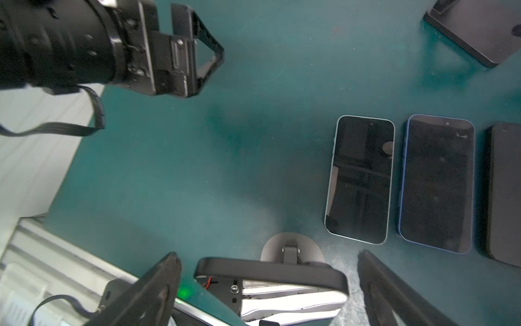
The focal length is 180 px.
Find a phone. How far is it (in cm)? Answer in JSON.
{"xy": [357, 207], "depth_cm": 23.1}
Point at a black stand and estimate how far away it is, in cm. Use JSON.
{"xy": [478, 24], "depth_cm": 25.1}
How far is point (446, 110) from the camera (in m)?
0.237
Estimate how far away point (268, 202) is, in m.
0.254
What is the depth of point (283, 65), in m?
0.297
